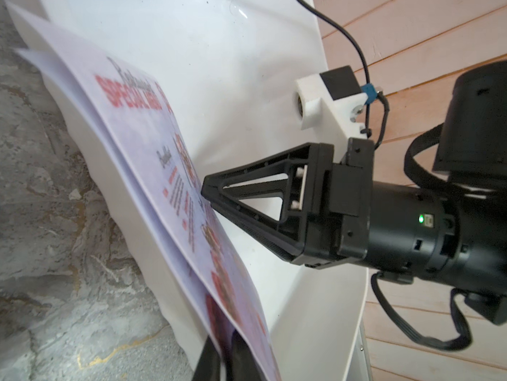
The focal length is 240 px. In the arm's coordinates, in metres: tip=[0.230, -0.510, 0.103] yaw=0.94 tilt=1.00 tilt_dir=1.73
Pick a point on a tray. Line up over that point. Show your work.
Tray: at (224, 37)
Going straight down, the gripper lands at: (125, 305)
Error right in the picture ≈ 0.074 m
Error up in the picture ≈ 0.219 m
Picture right, in the arm's axes = (cos(yaw), sin(yaw)) = (cos(0.94), sin(0.94)) = (0.590, 0.808)
Picture up, in the arm's axes = (-sin(yaw), cos(yaw)) = (-0.808, 0.590)
Move = error right × picture right + error up × picture up = 0.074 × (0.590, 0.808) + 0.219 × (-0.808, 0.590) = (-0.133, 0.189) m
Target = tip + move = (0.230, -0.510) + (-0.133, 0.189) = (0.097, -0.321) m
Length of the move = √((-0.133)² + 0.189²) = 0.231 m
Lined up before moving (within 0.02 m)? 0.231 ≥ 0.02, so no
